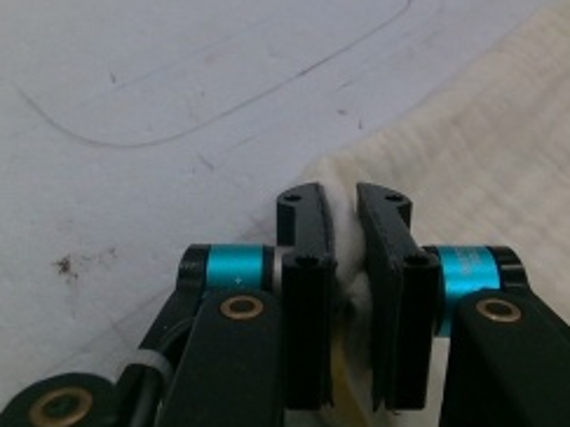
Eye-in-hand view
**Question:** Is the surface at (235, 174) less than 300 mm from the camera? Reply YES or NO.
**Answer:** YES

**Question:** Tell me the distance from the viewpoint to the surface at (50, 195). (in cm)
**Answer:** 12.0 cm

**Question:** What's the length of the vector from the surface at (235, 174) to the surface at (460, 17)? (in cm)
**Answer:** 11.4 cm

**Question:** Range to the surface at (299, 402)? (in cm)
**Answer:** 8.1 cm

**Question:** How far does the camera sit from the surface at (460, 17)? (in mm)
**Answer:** 187 mm

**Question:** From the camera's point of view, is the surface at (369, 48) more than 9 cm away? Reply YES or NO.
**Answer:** YES

